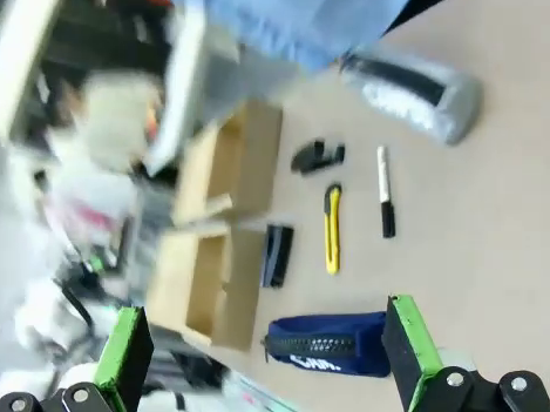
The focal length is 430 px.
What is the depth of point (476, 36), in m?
0.456
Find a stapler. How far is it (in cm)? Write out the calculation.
Pixel: (279, 255)
Opposite edges: (272, 288), (281, 224)
Apparent size = sqrt((281 - 272)^2 + (288 - 224)^2) = 65 px
Real size: about 11.8 cm
Distance = focal length * real size / apparent size = 430 * 11.8 / 65 = 78.1 cm
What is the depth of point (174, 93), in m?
2.374
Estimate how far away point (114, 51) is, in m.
5.040
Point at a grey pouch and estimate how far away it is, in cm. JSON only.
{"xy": [418, 93], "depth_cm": 44.2}
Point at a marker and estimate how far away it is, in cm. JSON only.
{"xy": [385, 190], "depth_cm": 56.2}
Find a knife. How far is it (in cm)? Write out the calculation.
Pixel: (333, 230)
Opposite edges: (330, 274), (333, 183)
Apparent size = sqrt((333 - 330)^2 + (274 - 183)^2) = 91 px
Real size: about 14.6 cm
Distance = focal length * real size / apparent size = 430 * 14.6 / 91 = 69.0 cm
